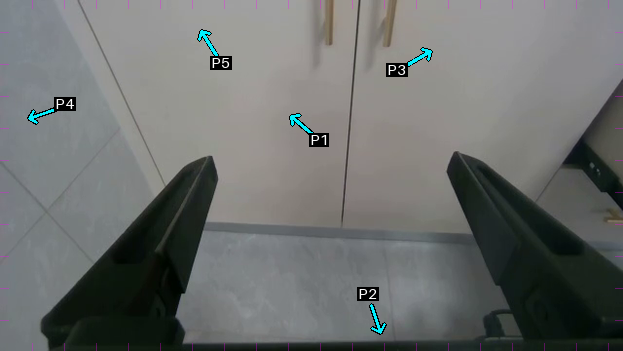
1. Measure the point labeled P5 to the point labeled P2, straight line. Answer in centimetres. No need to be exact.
That's roughly 67 cm.
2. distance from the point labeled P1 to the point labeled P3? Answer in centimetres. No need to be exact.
Approximately 24 cm.
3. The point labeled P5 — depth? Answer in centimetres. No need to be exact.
The point labeled P5 sits about 45 cm away.
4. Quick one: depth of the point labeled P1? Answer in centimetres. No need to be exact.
It's roughly 55 cm from the lens.
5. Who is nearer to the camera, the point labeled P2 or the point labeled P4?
The point labeled P4, I think.
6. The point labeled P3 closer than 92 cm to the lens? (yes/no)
Yes
